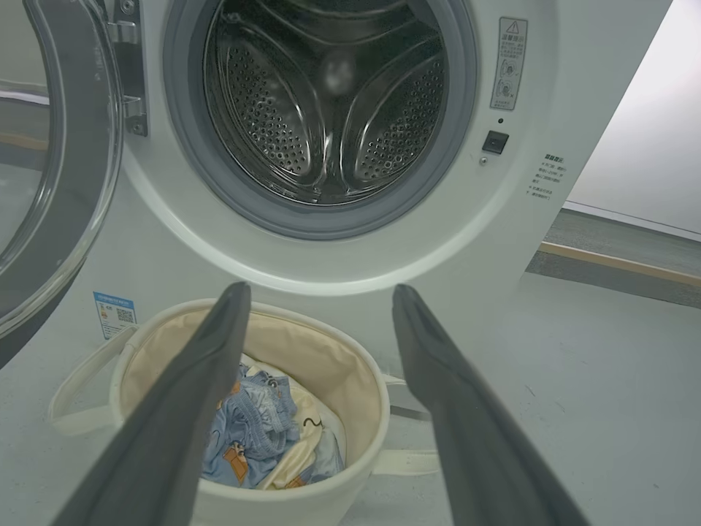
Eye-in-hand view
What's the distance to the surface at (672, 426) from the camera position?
77.0 centimeters
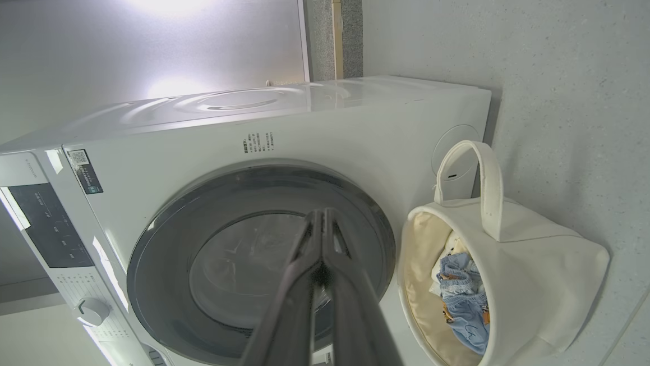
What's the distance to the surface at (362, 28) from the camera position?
97.7 centimeters
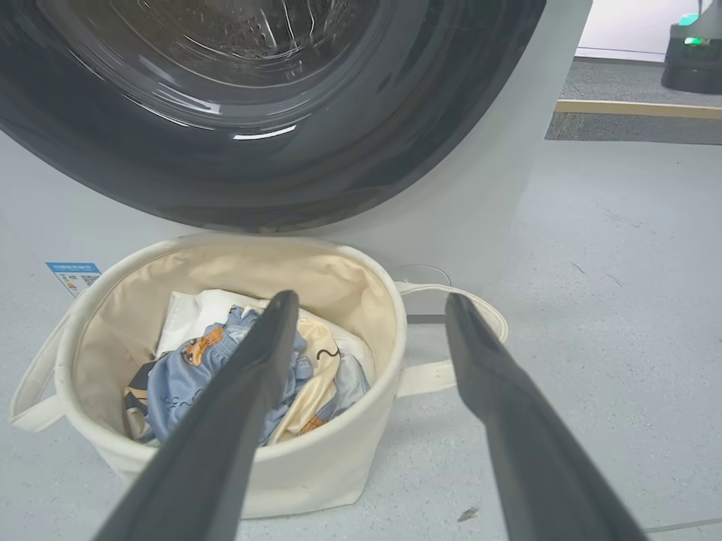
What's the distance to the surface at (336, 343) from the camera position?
41.8 centimeters
